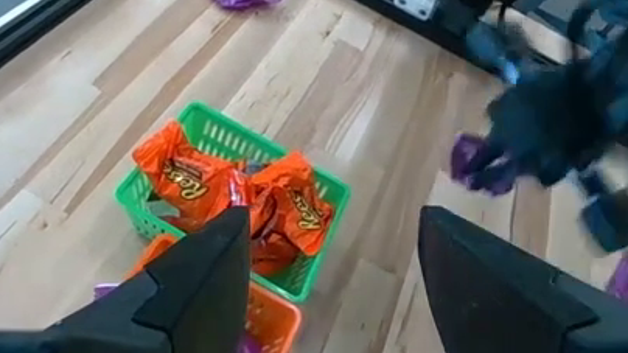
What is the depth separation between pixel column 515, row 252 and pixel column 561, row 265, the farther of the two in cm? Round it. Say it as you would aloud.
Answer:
forty-four centimetres
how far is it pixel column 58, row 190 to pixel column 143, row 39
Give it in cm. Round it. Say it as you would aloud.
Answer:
nineteen centimetres
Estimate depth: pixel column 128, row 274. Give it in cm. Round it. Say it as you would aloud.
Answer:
thirty-five centimetres
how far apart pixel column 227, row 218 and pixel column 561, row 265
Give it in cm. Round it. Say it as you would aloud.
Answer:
fifty-one centimetres
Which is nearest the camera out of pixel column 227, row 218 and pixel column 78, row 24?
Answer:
pixel column 227, row 218
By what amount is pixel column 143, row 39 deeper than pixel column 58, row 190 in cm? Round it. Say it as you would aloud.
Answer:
eleven centimetres
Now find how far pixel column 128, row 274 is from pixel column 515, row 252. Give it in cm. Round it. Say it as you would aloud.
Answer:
thirty-two centimetres
